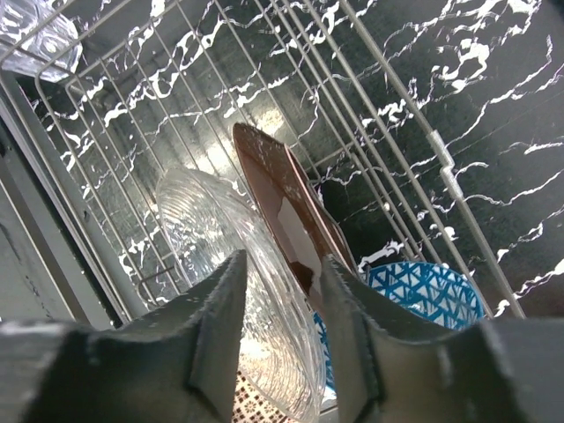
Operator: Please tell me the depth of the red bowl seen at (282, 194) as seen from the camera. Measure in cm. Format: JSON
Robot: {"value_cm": 17.0}
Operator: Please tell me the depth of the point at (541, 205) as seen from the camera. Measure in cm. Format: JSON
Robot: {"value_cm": 28.2}
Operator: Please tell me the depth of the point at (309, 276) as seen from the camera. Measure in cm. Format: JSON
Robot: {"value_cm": 15.8}
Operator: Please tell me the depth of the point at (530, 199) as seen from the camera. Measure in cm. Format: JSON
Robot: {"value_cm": 28.3}
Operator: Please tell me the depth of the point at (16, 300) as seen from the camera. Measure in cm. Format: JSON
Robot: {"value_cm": 37.8}
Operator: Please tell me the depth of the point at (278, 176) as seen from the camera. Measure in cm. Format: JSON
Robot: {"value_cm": 17.8}
